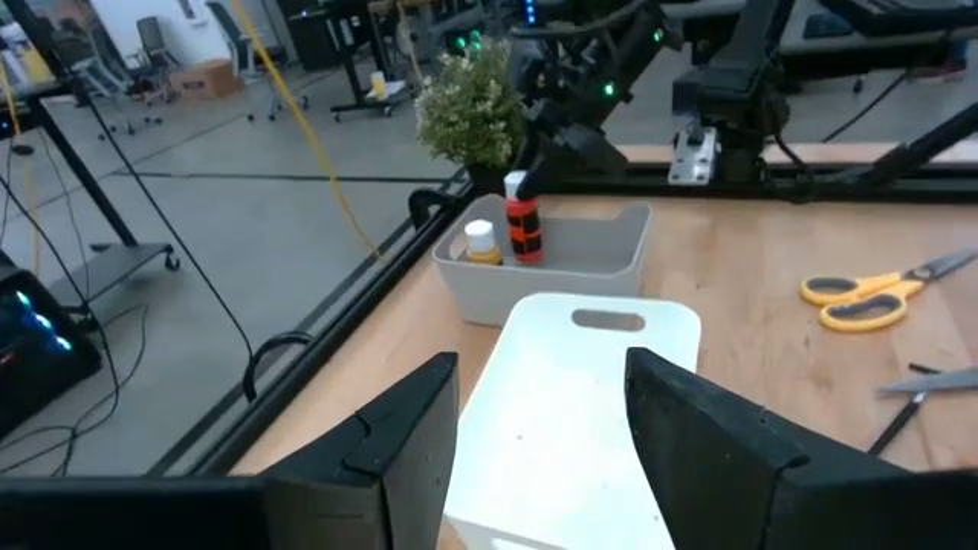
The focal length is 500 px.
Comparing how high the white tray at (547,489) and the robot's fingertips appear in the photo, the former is lower.
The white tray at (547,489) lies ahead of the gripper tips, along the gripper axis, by 0.177m.
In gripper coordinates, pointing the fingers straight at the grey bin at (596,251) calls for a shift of 0.102m to the right and 0.100m down.
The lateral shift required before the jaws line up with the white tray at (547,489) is 0.027m to the right.
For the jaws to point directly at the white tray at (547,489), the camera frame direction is down.
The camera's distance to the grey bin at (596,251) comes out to 0.543m.
